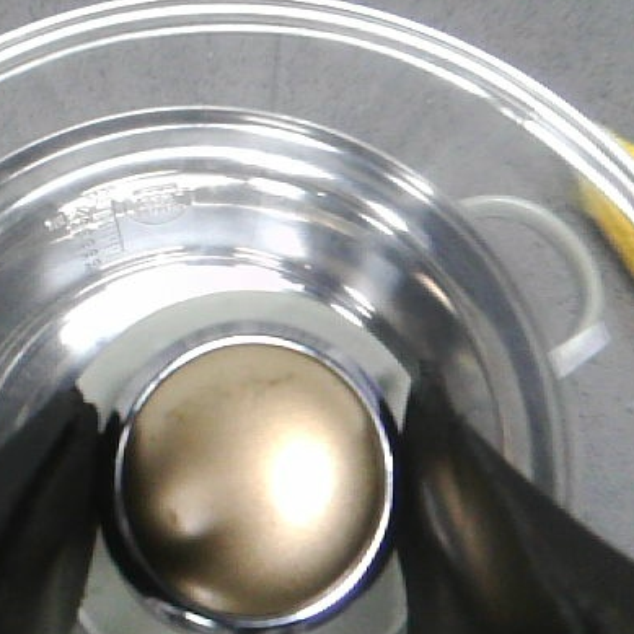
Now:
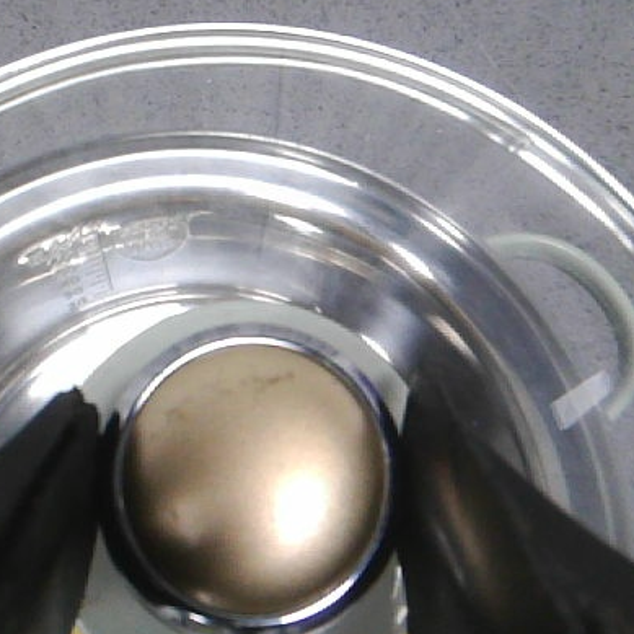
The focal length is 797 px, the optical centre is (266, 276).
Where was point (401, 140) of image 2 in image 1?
[393, 110]
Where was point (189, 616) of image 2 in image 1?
moved
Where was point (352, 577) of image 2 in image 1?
moved
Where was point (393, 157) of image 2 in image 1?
[385, 126]
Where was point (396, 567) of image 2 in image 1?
moved
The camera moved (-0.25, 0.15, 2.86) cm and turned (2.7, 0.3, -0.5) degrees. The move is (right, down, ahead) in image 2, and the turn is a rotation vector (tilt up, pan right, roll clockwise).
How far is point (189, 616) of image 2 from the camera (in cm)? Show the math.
Match in image 1: it moved, so can't triangulate
Estimated depth ≈ 10.4 cm
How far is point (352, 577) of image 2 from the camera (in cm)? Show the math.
Match in image 1: it moved, so can't triangulate
Estimated depth ≈ 10.6 cm
